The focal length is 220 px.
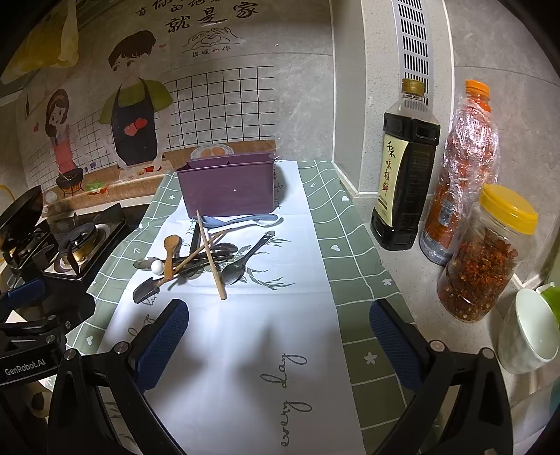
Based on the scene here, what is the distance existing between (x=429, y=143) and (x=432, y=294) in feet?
0.680

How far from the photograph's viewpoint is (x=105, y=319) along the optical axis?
212mm

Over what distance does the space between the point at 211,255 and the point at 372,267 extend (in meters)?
0.234

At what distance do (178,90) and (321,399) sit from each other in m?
0.643

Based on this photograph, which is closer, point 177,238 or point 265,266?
point 265,266

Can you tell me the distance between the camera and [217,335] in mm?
213

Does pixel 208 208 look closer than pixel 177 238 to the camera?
No

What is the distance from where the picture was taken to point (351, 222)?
352mm

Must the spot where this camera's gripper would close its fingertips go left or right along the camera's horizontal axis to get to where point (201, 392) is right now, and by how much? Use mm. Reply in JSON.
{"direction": "left", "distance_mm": 76}

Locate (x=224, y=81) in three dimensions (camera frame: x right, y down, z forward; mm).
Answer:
(-131, -373, 403)

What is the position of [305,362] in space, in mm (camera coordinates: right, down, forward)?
(26, 123, 187)

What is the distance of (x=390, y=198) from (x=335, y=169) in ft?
0.758

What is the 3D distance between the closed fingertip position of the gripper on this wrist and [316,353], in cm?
10.9

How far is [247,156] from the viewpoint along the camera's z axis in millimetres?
427

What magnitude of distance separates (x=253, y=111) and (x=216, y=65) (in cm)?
15.7

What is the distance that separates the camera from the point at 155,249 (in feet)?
1.124

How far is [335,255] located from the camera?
318 millimetres

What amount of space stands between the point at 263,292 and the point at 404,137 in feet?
0.898

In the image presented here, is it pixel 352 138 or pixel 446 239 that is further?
pixel 352 138

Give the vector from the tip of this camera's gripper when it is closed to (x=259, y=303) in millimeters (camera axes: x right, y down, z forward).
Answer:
(-25, 42, 121)

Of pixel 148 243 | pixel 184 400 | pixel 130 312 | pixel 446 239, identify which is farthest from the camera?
pixel 148 243

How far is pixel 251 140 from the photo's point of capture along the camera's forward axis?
49.7cm

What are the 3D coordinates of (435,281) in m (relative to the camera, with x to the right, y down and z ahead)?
(0.235, 0.065, 0.258)

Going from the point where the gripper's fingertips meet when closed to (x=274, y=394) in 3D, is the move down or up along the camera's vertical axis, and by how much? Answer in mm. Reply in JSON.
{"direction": "down", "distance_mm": 107}

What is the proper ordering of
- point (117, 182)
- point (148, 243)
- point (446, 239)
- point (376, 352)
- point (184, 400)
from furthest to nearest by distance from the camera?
1. point (117, 182)
2. point (148, 243)
3. point (446, 239)
4. point (376, 352)
5. point (184, 400)

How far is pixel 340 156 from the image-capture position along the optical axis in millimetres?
463

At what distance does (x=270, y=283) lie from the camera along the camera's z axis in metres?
0.278
